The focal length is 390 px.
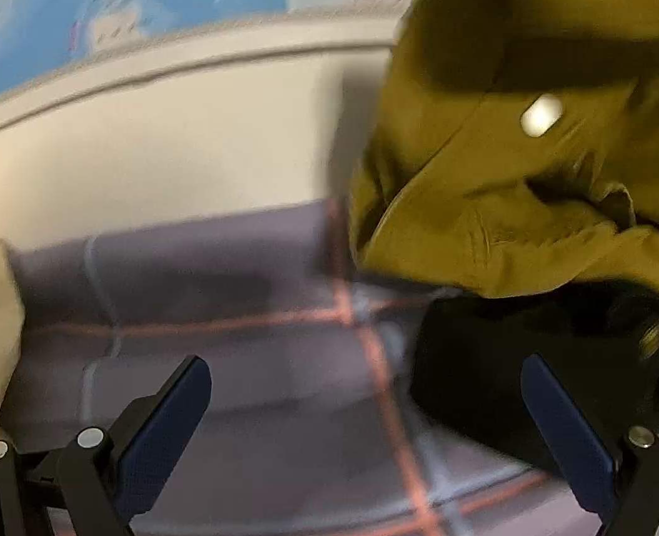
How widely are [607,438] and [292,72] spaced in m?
0.22

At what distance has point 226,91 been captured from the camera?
0.20 meters

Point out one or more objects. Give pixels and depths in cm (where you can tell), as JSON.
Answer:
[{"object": "bed", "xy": [301, 444], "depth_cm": 17.7}, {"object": "mustard-yellow garment", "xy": [582, 119]}, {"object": "black garment", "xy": [488, 381], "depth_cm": 15.9}]

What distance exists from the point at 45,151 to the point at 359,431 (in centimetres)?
27.2

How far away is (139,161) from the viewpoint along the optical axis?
22.4cm

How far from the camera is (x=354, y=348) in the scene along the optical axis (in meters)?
0.22

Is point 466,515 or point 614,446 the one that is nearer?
point 614,446

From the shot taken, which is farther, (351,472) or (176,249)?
(176,249)

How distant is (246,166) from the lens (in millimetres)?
235

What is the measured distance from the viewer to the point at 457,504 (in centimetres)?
14.7

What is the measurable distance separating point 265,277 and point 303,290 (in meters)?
0.03

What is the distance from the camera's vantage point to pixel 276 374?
207 mm

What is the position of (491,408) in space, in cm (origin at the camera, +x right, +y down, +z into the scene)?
(7.2, 6.5, 15.6)

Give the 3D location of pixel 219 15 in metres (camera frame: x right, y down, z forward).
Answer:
(-0.074, -0.157, 0.200)

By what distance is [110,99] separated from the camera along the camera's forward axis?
7.81 inches

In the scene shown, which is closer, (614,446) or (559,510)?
(614,446)

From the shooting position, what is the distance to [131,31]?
0.20 m

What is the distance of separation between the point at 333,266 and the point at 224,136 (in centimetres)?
10.6
